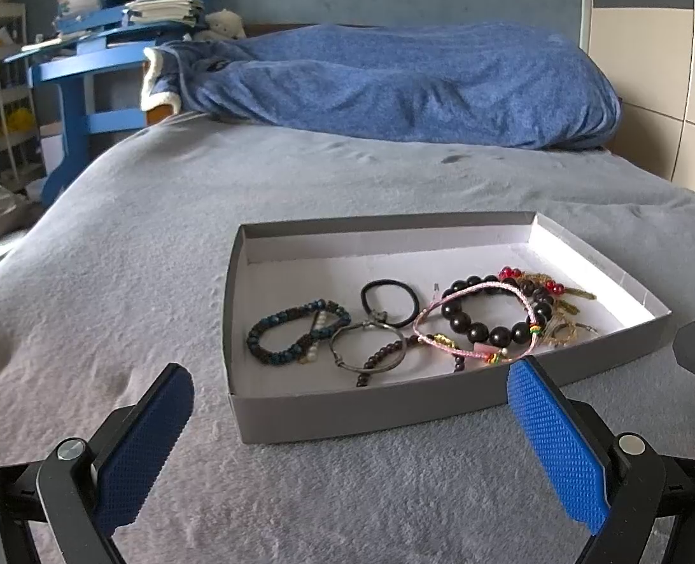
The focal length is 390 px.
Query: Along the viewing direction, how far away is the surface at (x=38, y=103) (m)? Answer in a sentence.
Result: In this image, the depth of the surface at (x=38, y=103) is roughly 1.409 m.
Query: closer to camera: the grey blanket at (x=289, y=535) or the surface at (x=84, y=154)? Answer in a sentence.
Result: Comparing the grey blanket at (x=289, y=535) and the surface at (x=84, y=154), the smaller distance from the camera belongs to the grey blanket at (x=289, y=535).
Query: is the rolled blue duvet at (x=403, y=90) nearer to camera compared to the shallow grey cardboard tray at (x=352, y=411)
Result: No
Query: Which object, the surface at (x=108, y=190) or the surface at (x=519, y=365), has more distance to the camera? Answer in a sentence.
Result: In terms of distance to the camera, between the surface at (x=108, y=190) and the surface at (x=519, y=365) the larger belongs to the surface at (x=108, y=190).
